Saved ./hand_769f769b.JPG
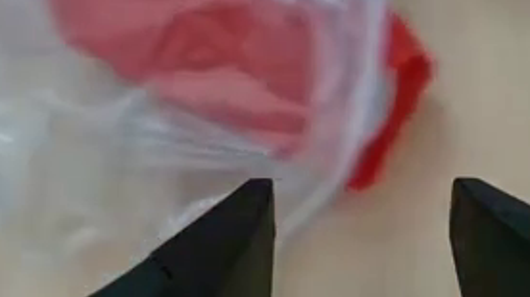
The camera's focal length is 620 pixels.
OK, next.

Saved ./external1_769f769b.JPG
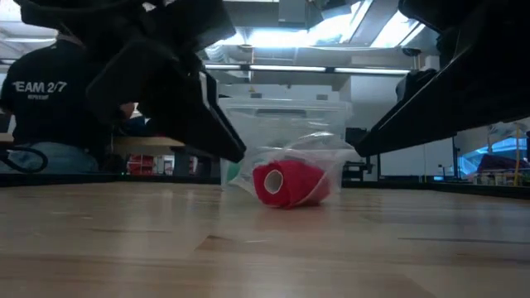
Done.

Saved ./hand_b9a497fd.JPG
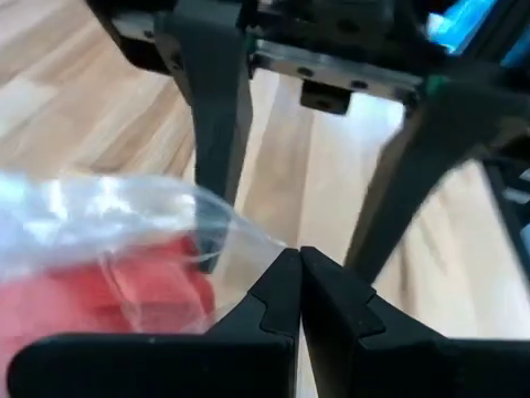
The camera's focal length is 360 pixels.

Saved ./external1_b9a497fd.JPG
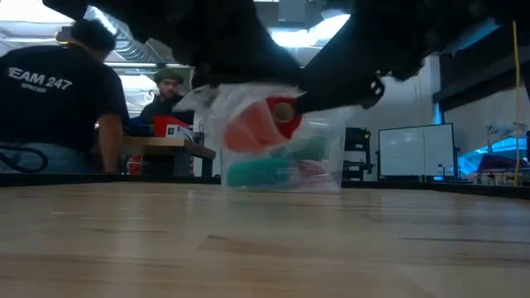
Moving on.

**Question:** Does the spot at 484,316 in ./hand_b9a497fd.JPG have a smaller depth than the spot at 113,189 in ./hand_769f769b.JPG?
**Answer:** no

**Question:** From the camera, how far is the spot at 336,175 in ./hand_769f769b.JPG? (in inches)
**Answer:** around 6.1in

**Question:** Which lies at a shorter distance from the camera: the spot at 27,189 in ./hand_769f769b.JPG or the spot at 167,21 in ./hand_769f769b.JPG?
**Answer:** the spot at 167,21 in ./hand_769f769b.JPG

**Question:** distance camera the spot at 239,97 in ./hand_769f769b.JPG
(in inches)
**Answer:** around 6.3in

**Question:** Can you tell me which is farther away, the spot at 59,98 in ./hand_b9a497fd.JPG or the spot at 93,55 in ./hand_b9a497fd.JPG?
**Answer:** the spot at 93,55 in ./hand_b9a497fd.JPG

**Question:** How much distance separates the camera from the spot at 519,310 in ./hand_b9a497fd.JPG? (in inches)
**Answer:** around 10.4in

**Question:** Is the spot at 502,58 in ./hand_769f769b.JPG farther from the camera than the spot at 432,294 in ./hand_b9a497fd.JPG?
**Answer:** no

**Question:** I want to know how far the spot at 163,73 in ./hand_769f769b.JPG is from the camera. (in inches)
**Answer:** around 6.5in

